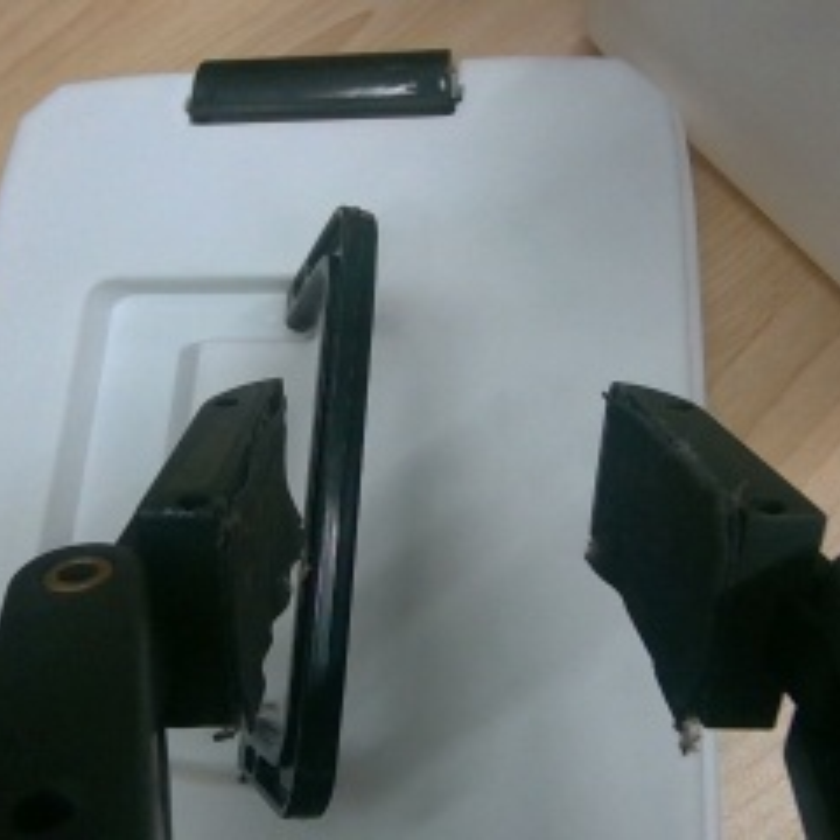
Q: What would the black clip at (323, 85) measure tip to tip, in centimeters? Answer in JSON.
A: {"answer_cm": 6.8}
